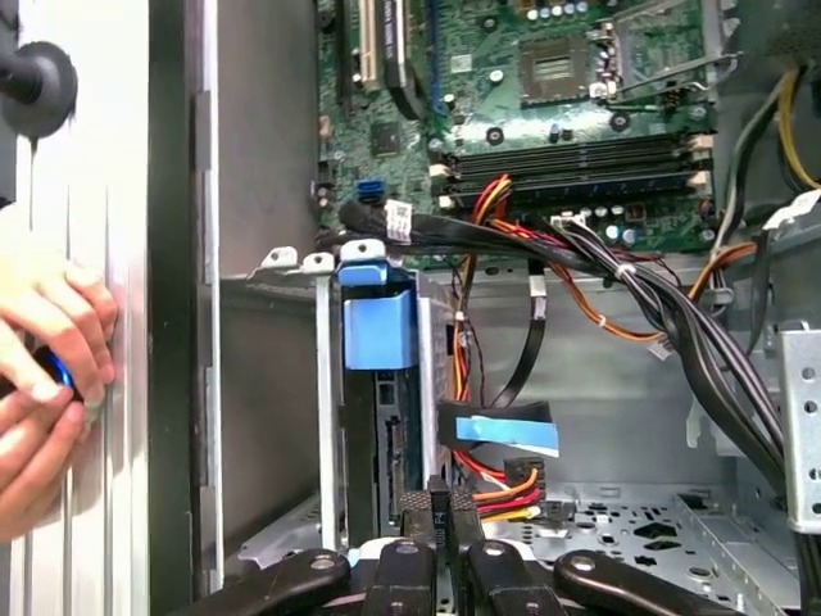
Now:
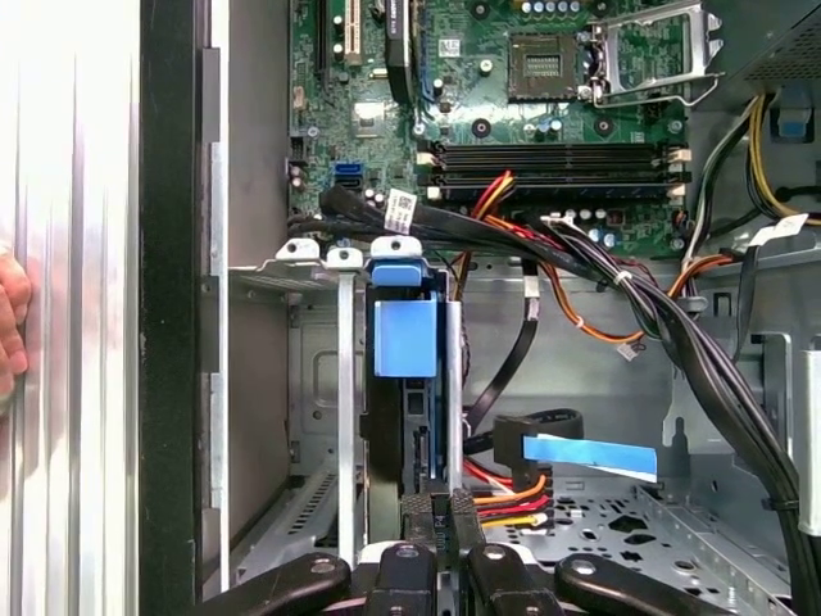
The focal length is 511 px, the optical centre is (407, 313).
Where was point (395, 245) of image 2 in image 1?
[362, 248]
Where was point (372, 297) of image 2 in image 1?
[346, 296]
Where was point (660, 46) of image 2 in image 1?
[677, 34]
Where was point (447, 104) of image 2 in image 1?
[460, 117]
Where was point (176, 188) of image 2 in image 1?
[174, 211]
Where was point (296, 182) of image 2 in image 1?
[323, 202]
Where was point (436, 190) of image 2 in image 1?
[447, 199]
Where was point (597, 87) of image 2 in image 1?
[610, 83]
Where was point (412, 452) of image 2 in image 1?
[385, 440]
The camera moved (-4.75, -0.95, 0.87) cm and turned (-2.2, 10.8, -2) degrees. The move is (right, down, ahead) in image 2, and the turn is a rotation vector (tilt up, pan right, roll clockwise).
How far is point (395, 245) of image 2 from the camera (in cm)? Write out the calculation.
In image 1: (362, 248)
Lens distortion: small
Corrected for the turn = (362, 248) rotated by (2.2, -10.8, 2) degrees = (264, 222)
Shift in x = 264 - 395 = -131 px
Pixels from centre = 264 - 407 = -143 px
Depth = (focal length * move right - pixels from centre * move ahead) / shift = (511 * (-4.75) - (-143) * 0.87) / (-131) = (-2427.25 - (-124.41)) / (-131) = -2302.84 / (-131) = 17.6 cm
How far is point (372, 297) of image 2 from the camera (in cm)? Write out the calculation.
In image 1: (346, 296)
Lens distortion: small
Corrected for the turn = (346, 296) rotated by (2.2, -10.8, 2) degrees = (246, 271)
Shift in x = 246 - 372 = -126 px
Pixels from centre = 246 - 407 = -161 px
Depth = (focal length * move right - pixels from centre * move ahead) / shift = (511 * (-4.75) - (-161) * 0.87) / (-126) = (-2427.25 - (-140.07)) / (-126) = -2287.18 / (-126) = 18.2 cm
